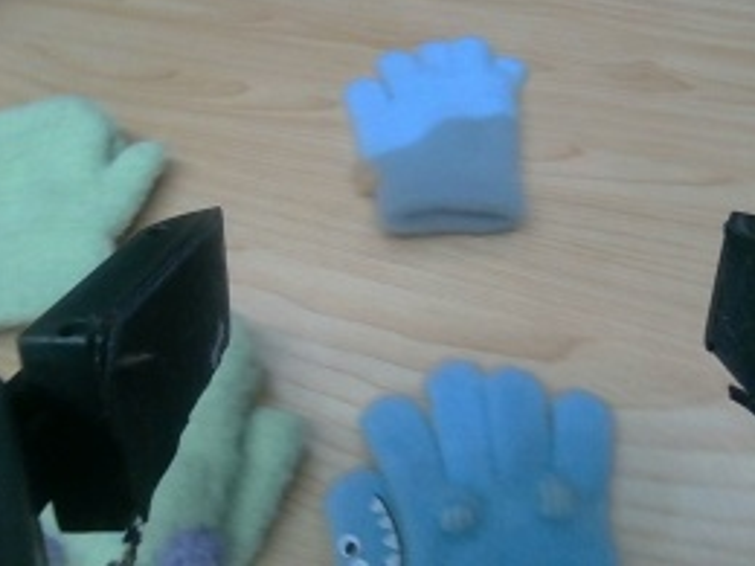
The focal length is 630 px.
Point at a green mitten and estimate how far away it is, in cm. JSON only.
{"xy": [53, 181], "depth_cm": 24.9}
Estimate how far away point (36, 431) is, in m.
0.064
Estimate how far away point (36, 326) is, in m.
0.064
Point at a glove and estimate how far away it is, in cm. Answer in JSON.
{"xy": [486, 486], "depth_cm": 18.0}
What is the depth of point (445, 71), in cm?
30.9
